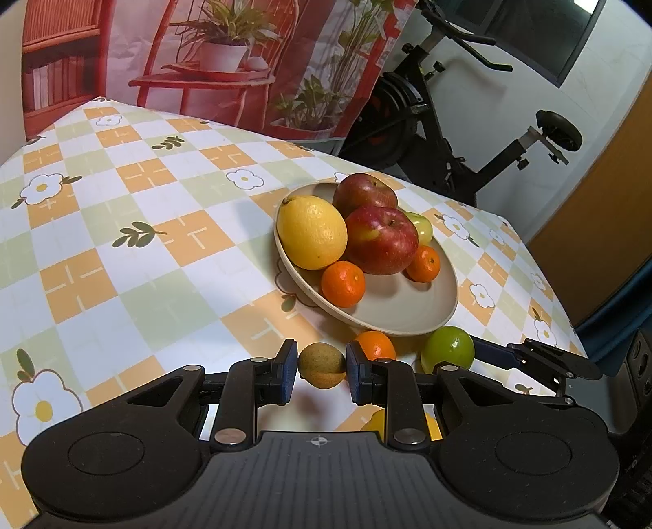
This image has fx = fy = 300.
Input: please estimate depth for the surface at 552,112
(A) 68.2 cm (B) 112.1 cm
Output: A
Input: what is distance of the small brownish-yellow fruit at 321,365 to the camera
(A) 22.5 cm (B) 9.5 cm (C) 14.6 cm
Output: C
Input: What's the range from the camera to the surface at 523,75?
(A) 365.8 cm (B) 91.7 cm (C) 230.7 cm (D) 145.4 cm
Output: B
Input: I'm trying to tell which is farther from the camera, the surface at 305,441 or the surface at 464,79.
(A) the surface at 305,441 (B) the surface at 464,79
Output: B
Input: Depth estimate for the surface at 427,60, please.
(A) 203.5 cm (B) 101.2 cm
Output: B
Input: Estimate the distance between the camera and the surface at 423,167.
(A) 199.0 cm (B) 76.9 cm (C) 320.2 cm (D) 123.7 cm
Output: D
